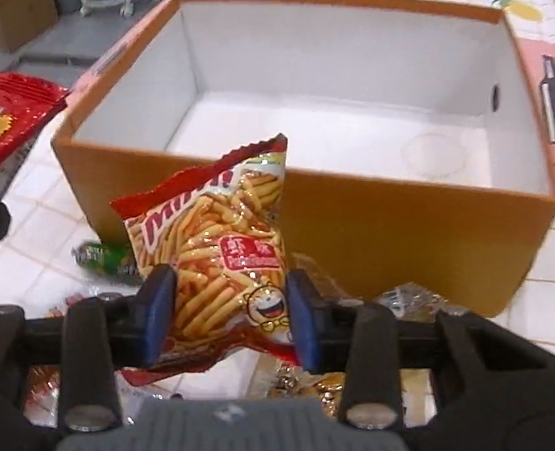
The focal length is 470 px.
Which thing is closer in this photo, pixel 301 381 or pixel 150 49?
pixel 301 381

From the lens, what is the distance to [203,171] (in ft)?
0.516

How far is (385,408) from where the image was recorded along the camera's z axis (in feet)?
0.210

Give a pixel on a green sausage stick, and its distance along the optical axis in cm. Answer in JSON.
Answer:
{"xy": [101, 256], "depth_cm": 32.7}

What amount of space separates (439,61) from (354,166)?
0.120 m

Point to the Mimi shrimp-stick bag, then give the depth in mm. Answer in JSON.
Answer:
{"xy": [220, 239], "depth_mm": 143}

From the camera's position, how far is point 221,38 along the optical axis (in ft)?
1.375

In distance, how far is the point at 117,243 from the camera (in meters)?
0.334

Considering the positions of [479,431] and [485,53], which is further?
[485,53]

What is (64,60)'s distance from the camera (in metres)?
1.346

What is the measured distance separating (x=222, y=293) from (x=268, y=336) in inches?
0.71

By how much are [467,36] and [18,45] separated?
161.2cm

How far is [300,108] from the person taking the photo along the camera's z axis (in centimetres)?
44.5

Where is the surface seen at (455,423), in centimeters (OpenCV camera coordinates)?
(2.4, 2.7, 5.8)

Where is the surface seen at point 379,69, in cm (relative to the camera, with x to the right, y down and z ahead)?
(9.3, -13.6, 40.7)

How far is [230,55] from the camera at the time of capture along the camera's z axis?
1.418 feet

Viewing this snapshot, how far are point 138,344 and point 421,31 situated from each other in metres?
0.362

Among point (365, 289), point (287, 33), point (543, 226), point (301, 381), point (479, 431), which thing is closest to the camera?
point (479, 431)

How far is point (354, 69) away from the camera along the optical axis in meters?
0.414
